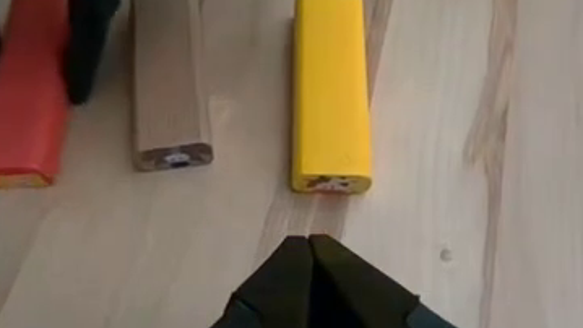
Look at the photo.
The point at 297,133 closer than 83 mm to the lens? nope
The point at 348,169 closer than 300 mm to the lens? yep
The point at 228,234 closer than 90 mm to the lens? nope
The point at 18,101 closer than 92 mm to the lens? nope
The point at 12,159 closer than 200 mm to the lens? yep
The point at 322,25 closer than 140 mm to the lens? nope
